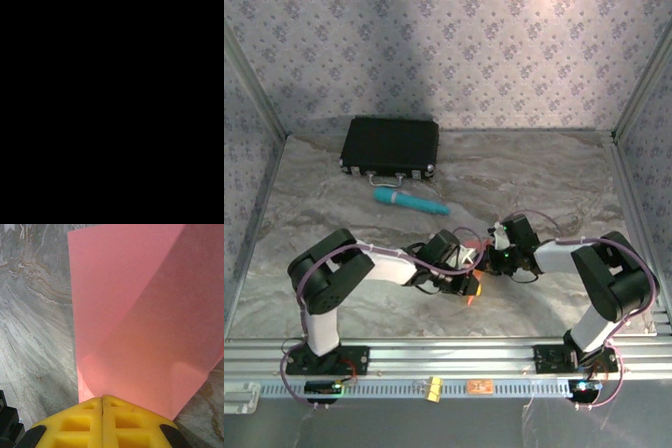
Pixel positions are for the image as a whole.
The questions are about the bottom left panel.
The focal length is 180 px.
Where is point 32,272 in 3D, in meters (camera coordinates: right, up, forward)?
(-0.056, 0.045, 0.125)

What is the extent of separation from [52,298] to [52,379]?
6.0 cm

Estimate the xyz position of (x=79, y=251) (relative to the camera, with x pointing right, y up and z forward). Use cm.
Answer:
(-1.6, 4.2, 8.9)

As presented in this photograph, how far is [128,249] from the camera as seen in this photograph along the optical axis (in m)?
0.07

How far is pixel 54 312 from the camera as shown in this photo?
0.376 ft

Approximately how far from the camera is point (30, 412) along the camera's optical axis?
181mm

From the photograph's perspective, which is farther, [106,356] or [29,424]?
[29,424]

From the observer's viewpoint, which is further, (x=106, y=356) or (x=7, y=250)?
(x=7, y=250)

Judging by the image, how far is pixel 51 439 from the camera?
0.06 metres

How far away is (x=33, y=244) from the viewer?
11.7 centimetres

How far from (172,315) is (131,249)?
0.03 metres

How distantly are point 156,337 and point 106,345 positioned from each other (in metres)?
0.03

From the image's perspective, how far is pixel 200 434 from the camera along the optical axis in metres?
0.06

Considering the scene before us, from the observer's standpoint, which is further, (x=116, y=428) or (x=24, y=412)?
(x=24, y=412)

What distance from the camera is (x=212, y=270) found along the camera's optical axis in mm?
53

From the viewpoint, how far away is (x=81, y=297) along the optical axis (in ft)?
0.31

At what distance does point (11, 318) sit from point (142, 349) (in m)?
0.15
